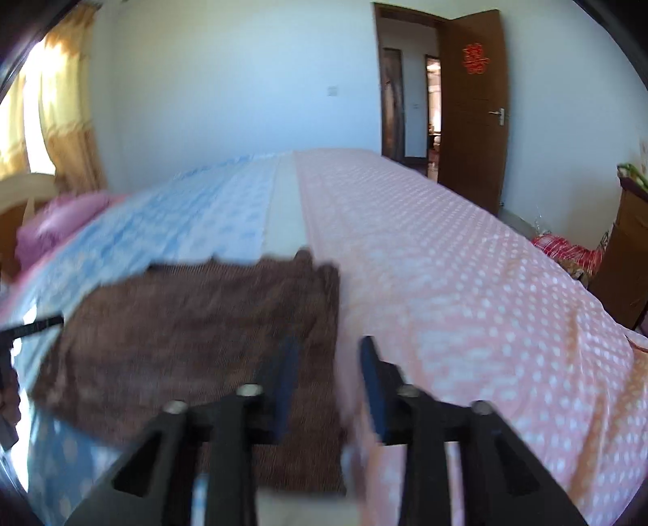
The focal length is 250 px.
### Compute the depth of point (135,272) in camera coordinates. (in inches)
13.3 inches

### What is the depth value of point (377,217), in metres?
0.415 metres

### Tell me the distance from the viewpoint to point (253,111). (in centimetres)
168.0 centimetres

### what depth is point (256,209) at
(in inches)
19.4 inches

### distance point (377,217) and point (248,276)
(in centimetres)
24.5 centimetres

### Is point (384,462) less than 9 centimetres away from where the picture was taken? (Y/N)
N

